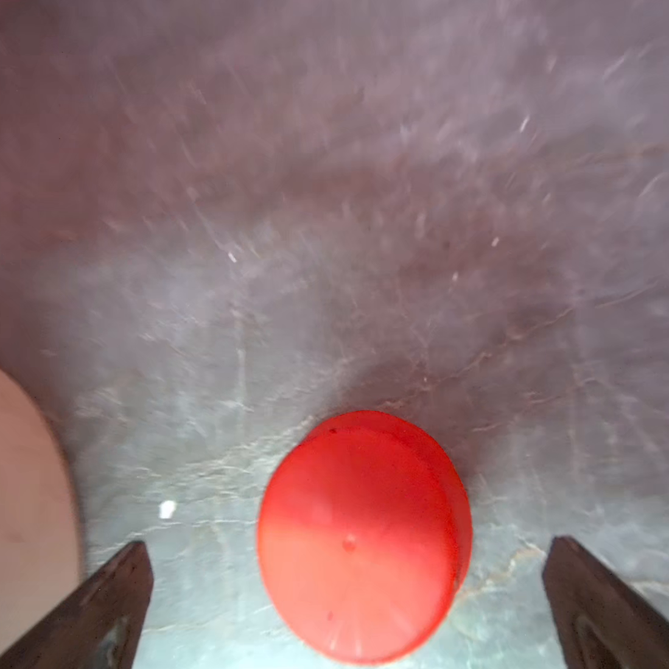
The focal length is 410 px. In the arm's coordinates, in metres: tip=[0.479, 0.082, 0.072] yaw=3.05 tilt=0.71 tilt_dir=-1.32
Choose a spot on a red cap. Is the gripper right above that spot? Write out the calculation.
Red cap: pixel (361, 540)
Spot straight below the gripper: (373, 536)
Offset right in the picture ≈ -0.004 m
Offset up in the picture ≈ -0.001 m
Picture right, in the arm's axes = (cos(yaw), sin(yaw)) = (cos(3.05), sin(3.05)) = (-0.996, 0.091)
Picture up, in the arm's axes = (-sin(yaw), cos(yaw)) = (-0.091, -0.996)
Move = offset right * picture right + offset up * picture up = -0.004 * (-0.996, 0.091) + (-0.001) * (-0.091, -0.996) = (0.004, 0.001) m
New position = tip + move = (0.479, 0.082) + (0.004, 0.001) = (0.483, 0.083) m
Distance to move = sqrt(0.004^2 + 0.001^2) = 0.004 m
Lined up (within 0.02 m)? 0.004 < 0.02, so yes
